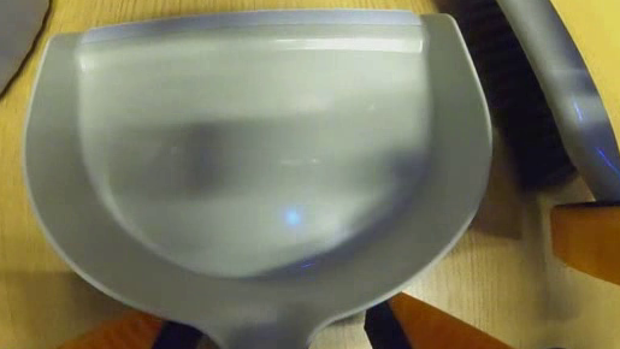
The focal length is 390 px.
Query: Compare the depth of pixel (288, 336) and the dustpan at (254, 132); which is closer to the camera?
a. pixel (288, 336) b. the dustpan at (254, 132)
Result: a
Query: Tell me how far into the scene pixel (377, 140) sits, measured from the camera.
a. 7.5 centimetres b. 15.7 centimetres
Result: b
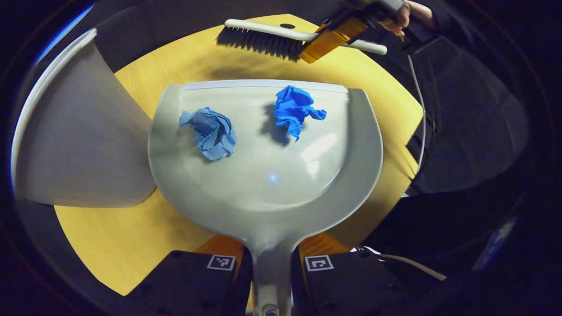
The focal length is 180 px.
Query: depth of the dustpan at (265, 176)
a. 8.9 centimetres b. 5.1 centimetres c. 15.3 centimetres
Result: c
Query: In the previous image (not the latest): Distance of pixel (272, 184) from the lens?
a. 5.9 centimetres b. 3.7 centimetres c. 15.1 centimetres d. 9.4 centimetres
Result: c
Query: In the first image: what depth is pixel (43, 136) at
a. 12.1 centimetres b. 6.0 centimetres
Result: a
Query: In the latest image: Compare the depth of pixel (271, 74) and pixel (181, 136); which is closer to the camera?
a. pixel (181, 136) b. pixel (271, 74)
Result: a
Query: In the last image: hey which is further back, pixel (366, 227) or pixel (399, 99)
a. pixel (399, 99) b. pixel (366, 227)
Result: a
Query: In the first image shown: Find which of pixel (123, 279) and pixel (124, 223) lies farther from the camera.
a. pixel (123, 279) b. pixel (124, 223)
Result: b
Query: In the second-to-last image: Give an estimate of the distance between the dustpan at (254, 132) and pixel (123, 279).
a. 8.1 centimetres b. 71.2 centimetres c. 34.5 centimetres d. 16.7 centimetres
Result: a
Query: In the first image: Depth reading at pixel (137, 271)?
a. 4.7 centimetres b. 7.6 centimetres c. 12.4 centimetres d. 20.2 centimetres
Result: c
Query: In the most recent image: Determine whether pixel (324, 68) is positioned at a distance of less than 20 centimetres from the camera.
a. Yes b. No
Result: b
